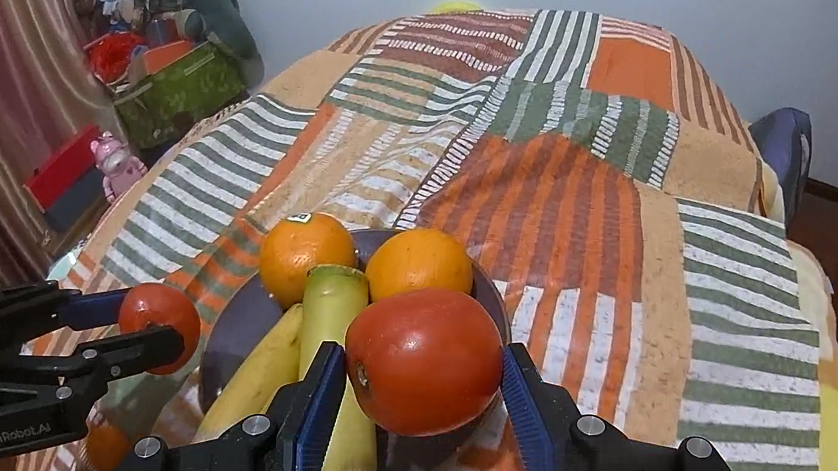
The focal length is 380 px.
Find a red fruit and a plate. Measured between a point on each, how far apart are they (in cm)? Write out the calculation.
Red fruit: at (425, 353), depth ≈ 10.0 cm
Plate: at (408, 462), depth ≈ 16.3 cm
Difference across the image ≈ 7.1 cm
Depth difference = 16.3 - 10.0 = 6.3 cm
Distance = √(difference across the image² + depth difference²) = √(7.1² + 6.3²) = 9.5 cm
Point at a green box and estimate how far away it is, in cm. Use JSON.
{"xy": [203, 82], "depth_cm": 122.1}
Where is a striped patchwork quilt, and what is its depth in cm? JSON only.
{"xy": [586, 159], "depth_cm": 32.4}
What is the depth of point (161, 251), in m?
0.326
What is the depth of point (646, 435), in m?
0.162
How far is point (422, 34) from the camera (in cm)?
47.4
